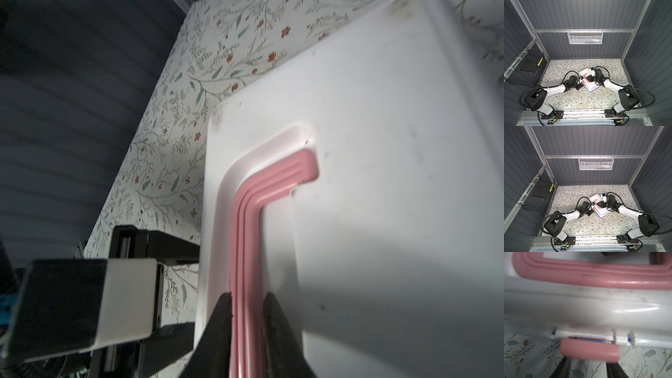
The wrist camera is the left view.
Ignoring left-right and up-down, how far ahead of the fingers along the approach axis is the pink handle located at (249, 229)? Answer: 3.0 cm
